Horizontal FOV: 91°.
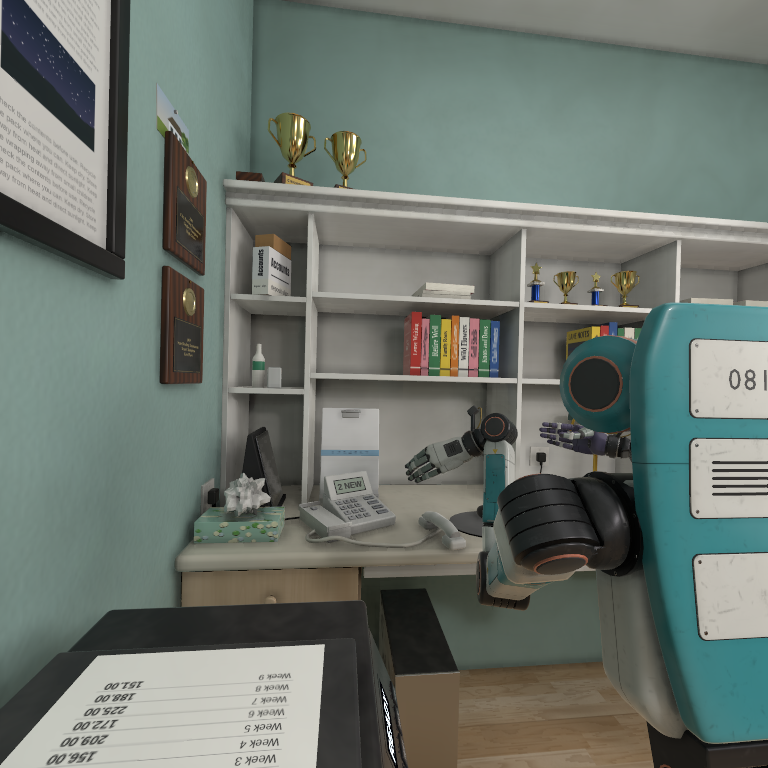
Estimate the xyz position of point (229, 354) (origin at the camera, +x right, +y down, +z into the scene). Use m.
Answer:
(-0.503, -0.096, 1.221)

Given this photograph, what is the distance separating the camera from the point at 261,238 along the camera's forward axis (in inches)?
48.99

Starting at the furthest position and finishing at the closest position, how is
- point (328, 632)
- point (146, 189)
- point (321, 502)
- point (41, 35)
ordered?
1. point (321, 502)
2. point (146, 189)
3. point (41, 35)
4. point (328, 632)

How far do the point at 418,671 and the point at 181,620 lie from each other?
84.7cm

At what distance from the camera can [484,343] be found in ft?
4.443

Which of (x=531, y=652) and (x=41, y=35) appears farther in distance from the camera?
(x=531, y=652)

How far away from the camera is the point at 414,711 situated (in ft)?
3.348

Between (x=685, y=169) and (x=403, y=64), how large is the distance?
134.0 cm

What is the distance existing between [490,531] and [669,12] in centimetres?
215.3

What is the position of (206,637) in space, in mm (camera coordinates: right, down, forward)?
(-198, 283, 419)

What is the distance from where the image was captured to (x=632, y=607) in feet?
1.470

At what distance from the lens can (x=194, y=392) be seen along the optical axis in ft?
3.253

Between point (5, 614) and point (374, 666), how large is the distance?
0.440m

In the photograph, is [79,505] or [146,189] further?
[146,189]

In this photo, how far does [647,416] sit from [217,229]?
118.8cm

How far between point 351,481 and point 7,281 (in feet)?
3.079

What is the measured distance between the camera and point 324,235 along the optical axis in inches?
55.97

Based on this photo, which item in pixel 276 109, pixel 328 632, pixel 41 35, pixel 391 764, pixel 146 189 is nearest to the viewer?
pixel 391 764

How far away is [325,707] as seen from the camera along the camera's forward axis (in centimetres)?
31.0

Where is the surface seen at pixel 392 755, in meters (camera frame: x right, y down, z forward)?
(0.008, 0.350, 0.353)

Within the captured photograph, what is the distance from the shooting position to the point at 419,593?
1.415 metres

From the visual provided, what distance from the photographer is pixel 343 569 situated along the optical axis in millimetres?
954

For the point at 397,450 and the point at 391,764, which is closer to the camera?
the point at 391,764
